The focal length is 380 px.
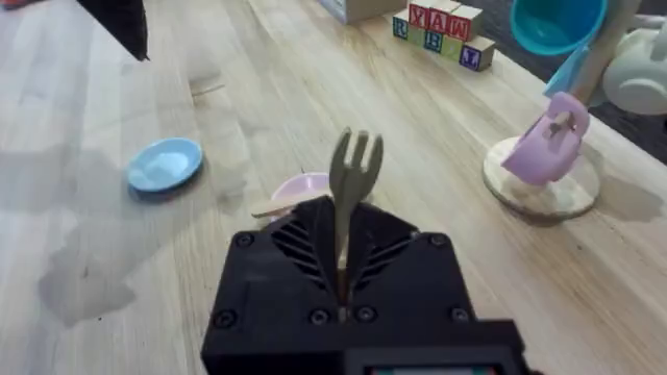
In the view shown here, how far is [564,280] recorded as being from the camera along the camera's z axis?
29.0 centimetres

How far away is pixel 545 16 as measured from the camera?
27.3cm

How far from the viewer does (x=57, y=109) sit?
509mm

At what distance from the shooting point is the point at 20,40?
2.194ft

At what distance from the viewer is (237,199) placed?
0.37 m

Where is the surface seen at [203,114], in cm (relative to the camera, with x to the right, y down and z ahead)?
(-16.7, -8.5, 47.6)

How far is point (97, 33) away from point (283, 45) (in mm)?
351

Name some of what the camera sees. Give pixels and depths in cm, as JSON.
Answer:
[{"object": "fork", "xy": [352, 178], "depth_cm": 18.2}]

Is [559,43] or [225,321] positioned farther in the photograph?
[559,43]

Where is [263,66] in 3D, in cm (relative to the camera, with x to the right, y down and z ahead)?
(-10.6, -16.5, 54.3)

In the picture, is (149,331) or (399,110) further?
(399,110)

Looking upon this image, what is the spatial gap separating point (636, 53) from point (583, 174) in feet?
0.44

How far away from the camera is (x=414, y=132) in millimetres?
418

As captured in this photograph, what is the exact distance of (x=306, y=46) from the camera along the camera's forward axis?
0.57 m

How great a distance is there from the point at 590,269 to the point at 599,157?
134 mm

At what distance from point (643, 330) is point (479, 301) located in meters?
0.11

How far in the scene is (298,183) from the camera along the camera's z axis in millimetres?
370
